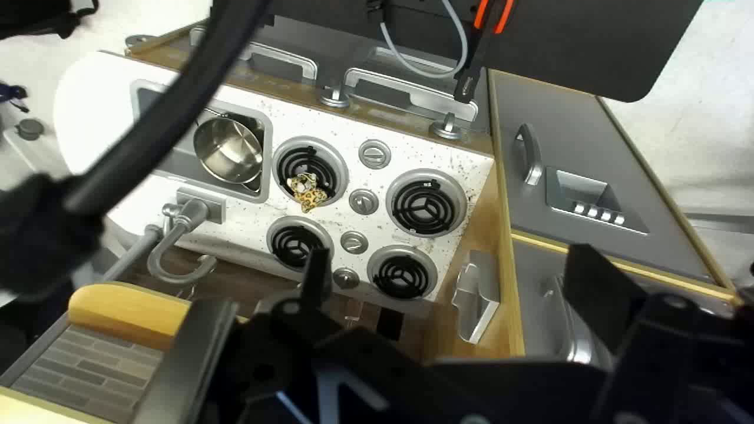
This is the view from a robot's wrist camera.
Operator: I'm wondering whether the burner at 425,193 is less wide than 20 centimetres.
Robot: Yes
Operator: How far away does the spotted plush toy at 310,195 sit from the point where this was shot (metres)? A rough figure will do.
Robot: 0.73 metres
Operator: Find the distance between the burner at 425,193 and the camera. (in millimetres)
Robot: 695 millimetres
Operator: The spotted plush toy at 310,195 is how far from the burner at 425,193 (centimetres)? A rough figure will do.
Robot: 19 centimetres
